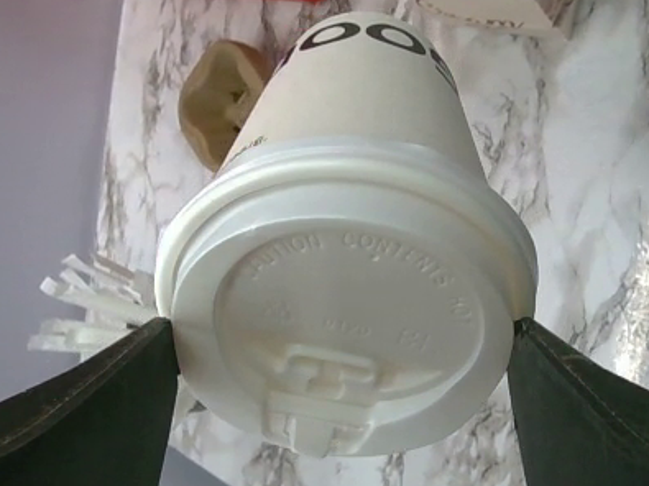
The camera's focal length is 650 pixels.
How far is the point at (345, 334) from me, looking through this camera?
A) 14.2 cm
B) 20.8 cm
A

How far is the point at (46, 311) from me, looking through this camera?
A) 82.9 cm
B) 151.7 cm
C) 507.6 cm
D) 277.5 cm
A

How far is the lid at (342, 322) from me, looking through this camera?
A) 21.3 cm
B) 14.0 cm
B

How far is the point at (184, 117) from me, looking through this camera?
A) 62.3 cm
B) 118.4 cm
A

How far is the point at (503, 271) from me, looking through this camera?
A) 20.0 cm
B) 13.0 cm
B

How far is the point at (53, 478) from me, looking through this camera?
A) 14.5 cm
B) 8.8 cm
B

